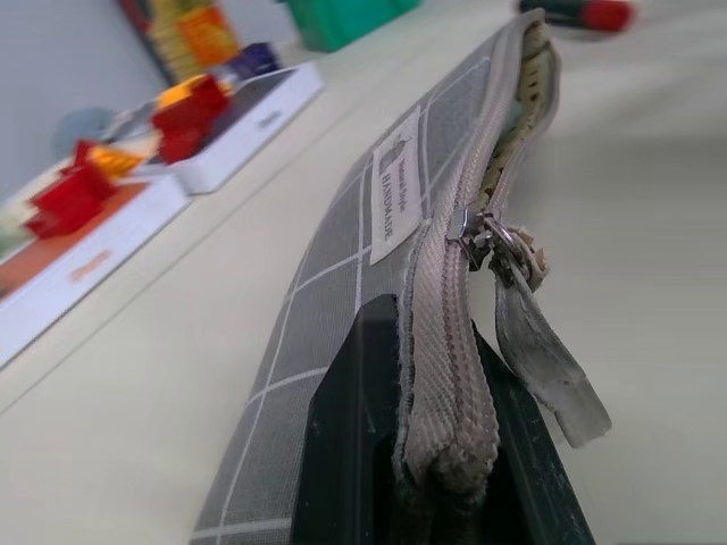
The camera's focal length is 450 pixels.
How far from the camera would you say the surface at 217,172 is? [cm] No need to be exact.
Estimated at 33 centimeters.

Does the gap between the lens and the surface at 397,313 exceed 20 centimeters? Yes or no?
No

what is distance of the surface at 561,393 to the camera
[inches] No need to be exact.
About 3 inches from the camera.

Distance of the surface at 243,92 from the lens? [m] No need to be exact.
Looks like 0.42 meters.

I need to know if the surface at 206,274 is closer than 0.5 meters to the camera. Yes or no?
Yes

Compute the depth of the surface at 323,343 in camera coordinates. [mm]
It's 122 millimeters away.

